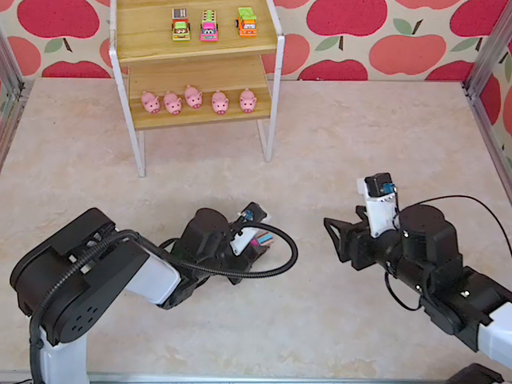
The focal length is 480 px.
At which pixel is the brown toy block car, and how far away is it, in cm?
(181, 27), 82.1 cm
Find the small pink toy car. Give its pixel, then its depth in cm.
(209, 33), 82.4 cm
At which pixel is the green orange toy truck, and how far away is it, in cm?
(246, 23), 83.2 cm
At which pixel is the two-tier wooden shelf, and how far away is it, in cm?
(184, 59), 81.6 cm
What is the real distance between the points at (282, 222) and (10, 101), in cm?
77.6
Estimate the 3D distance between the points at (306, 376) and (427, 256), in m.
0.333
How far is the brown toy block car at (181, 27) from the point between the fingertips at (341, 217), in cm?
42.7
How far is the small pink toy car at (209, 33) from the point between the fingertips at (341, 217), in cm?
38.8
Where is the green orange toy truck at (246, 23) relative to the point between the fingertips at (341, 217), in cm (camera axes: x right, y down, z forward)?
-16.3, -33.4, 0.4
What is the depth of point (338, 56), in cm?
121.7
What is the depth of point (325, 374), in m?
0.806
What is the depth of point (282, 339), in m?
0.843
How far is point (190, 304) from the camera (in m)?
0.880
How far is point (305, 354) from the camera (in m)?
0.827
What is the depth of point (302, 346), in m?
0.834
